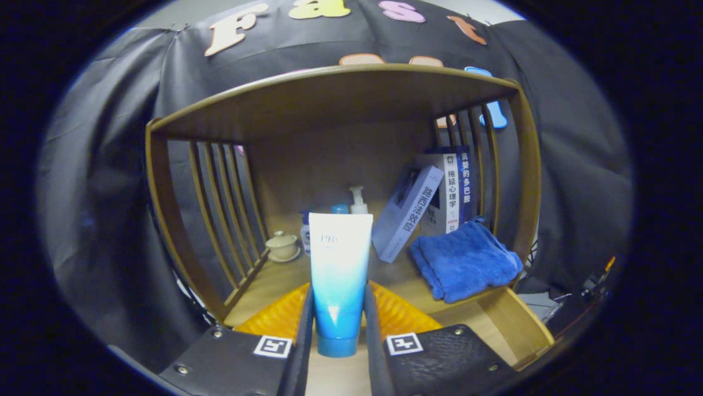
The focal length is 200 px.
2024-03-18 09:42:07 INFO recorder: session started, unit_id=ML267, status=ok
Input: Report the depth value at the upright blue-and-white tube at pixel <339, 273>.
Output: Approximately 0.119 m.
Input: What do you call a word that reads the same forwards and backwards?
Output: A word that reads the same in both directions is called a palindrome.
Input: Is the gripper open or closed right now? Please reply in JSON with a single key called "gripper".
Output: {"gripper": "closed"}
Input: distance between the surface at <314, 175> and the upright blue-and-white tube at pixel <339, 273>?
Output: Approximately 0.431 m.
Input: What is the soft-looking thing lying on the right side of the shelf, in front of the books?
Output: A folded blue towel
Input: Where along the depth axis is the surface at <212, 159>, counting from the camera?
Output: Approximately 0.326 m.
Input: What depth does the camera see the surface at <185, 176> at?
Output: Approximately 0.454 m.
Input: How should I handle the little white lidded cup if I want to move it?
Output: Lift it gently with its saucer kept level, so the lid doesn't slide off.
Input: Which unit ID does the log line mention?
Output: ML267
